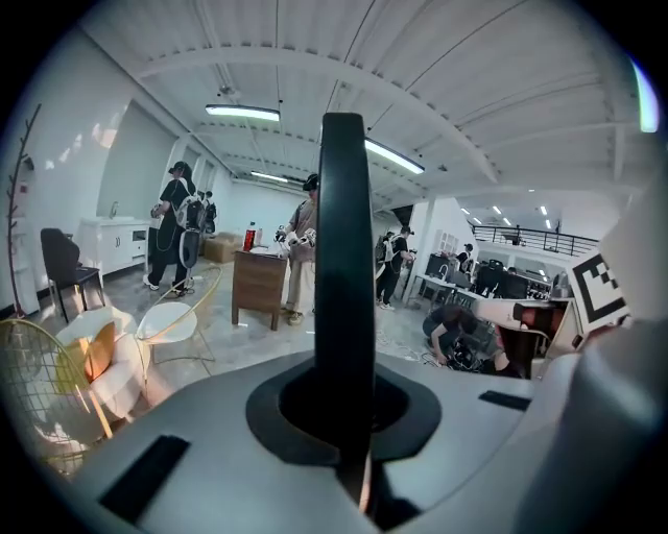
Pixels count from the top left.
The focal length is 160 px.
depth reading for point column 447, row 272: 2.75 m
point column 462, row 355 observed depth: 1.52 m
depth reading for point column 258, row 132: 2.50 m
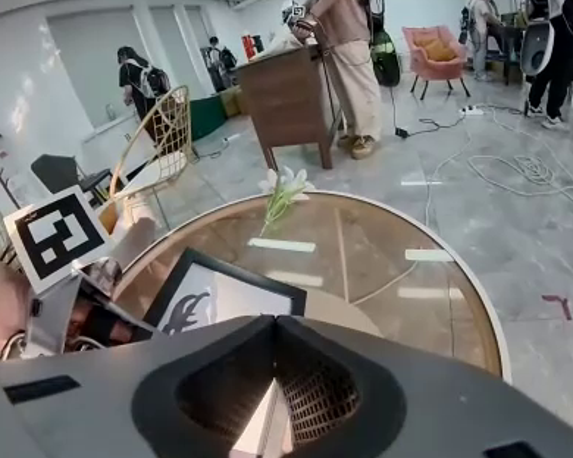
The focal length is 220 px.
depth reading for point column 228, row 175: 1.79 m
point column 204, row 121 observed depth: 3.23 m
depth reading for point column 331, row 19: 0.93 m
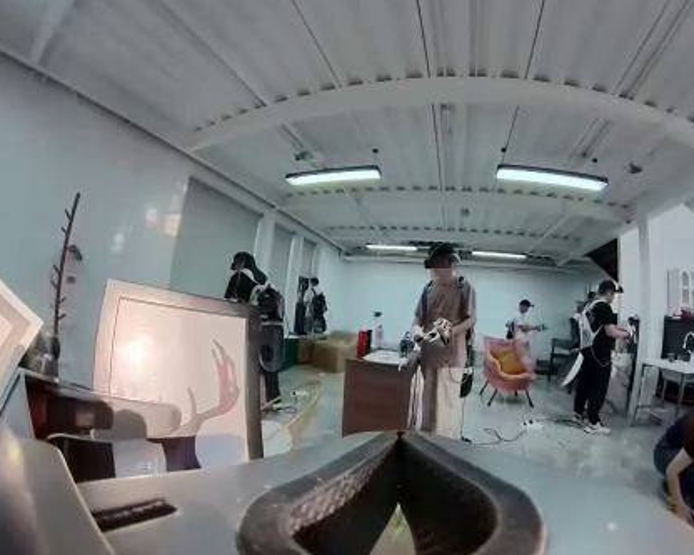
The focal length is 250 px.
depth reading for point column 247, row 439: 0.25 m
point column 271, row 122 observed depth: 2.29 m
depth reading for point column 416, row 195: 3.66 m
